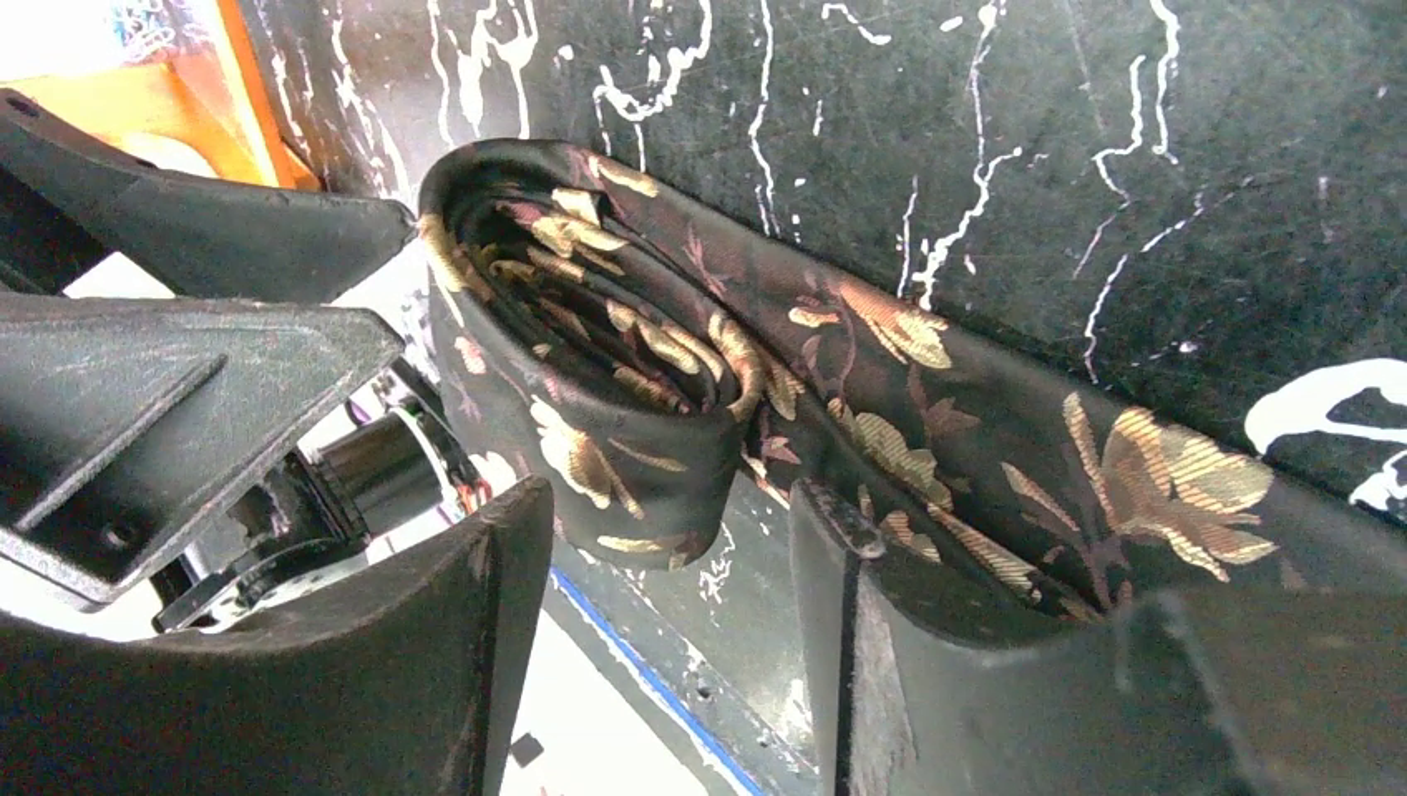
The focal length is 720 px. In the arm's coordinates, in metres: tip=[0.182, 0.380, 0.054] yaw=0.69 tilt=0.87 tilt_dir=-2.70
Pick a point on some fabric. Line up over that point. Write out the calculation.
Fabric: at (676, 355)
Spot straight below the gripper: (666, 490)
Offset right in the image ~ -0.020 m
Offset up in the image ~ 0.013 m
Image right, in the arm's axes = (cos(yaw), sin(yaw)) = (cos(0.69), sin(0.69)) = (0.771, 0.637)
Image up, in the arm's axes = (-sin(yaw), cos(yaw)) = (-0.637, 0.771)
Move = offset right * image right + offset up * image up = -0.020 * (0.771, 0.637) + 0.013 * (-0.637, 0.771) = (-0.024, -0.003) m
Goal = tip + move = (0.182, 0.380) + (-0.024, -0.003) = (0.158, 0.377) m
Length of the move = sqrt((-0.024)**2 + (-0.003)**2) = 0.024 m
Lined up to begin with (within 0.02 m)? 0.024 >= 0.02, so no
